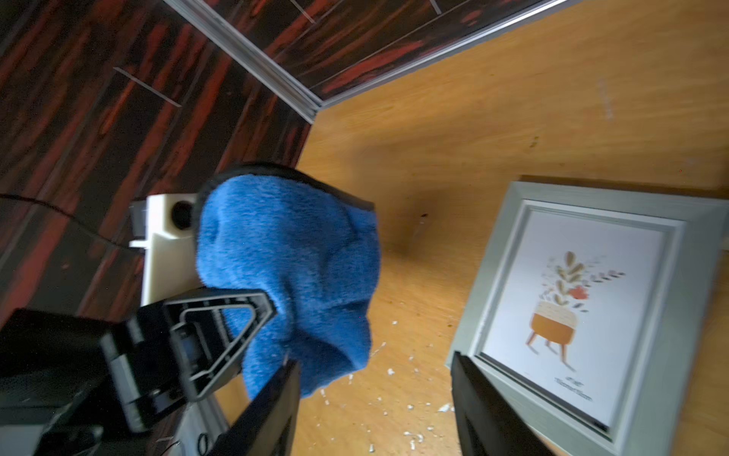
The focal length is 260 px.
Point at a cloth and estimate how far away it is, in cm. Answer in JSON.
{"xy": [287, 245], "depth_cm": 14.9}
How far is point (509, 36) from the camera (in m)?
0.364
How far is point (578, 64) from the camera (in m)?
0.286
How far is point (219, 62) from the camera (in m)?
0.600
